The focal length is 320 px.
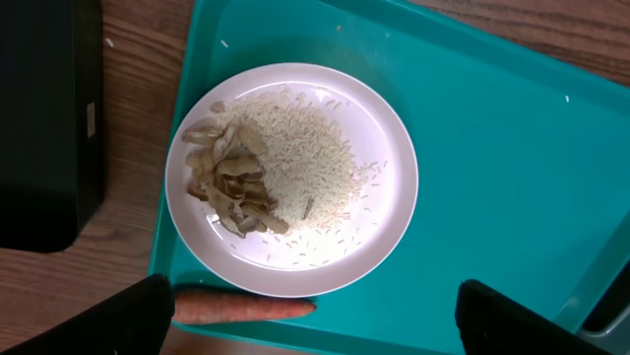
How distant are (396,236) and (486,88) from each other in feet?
0.44

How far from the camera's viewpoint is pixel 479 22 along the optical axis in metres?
0.23

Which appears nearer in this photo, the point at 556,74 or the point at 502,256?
the point at 556,74

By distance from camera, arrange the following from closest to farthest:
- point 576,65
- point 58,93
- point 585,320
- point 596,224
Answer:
point 58,93
point 576,65
point 596,224
point 585,320

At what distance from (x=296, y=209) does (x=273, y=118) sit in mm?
71

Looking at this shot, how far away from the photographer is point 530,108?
0.25m

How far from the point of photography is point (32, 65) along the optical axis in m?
0.21

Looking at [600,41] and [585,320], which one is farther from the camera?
[585,320]

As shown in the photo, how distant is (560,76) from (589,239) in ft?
0.54

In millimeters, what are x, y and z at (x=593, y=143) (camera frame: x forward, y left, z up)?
(264, -231, 29)

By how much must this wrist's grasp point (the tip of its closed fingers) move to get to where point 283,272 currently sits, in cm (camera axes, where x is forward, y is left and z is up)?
(18.2, 2.8, -4.8)

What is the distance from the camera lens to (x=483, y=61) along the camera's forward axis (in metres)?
0.23

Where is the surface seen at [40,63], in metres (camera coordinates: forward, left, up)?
(0.214, 0.186, 0.077)

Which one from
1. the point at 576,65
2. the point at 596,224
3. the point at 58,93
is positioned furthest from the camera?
the point at 596,224

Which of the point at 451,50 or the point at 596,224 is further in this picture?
the point at 596,224

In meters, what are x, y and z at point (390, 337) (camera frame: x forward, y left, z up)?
(0.323, -0.076, -0.162)

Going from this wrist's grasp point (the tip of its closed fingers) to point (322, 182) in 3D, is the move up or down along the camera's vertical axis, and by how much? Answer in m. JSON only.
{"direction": "up", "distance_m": 0.030}

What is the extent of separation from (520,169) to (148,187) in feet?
1.00

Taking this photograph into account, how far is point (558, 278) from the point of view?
0.31 metres

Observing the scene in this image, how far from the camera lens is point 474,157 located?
0.26 metres

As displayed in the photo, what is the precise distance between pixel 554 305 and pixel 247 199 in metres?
0.33

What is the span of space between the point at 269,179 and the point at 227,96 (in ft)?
0.21

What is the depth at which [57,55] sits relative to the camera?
0.21 meters

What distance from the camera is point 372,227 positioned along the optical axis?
26.8 cm

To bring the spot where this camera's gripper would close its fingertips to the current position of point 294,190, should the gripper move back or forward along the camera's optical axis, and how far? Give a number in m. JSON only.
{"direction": "forward", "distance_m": 0.143}

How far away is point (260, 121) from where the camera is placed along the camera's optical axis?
0.747 ft

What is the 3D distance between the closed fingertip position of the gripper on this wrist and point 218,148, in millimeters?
160
